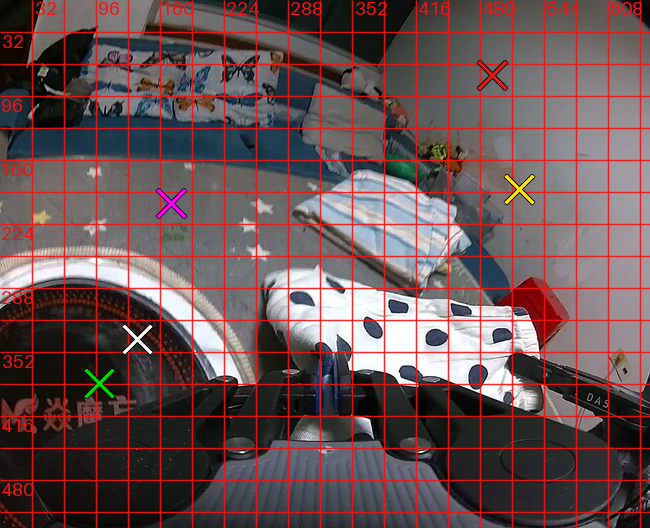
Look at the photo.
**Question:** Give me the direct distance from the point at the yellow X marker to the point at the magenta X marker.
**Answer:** 71.9 inches

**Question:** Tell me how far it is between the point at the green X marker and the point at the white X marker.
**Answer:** 1.8 inches

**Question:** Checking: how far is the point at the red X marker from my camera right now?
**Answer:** 57.6 inches

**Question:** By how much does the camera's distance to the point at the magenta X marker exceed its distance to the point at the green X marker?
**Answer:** 5.7 inches

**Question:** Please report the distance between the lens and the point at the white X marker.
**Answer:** 7.5 inches

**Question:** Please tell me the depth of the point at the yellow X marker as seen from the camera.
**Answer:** 57.9 inches

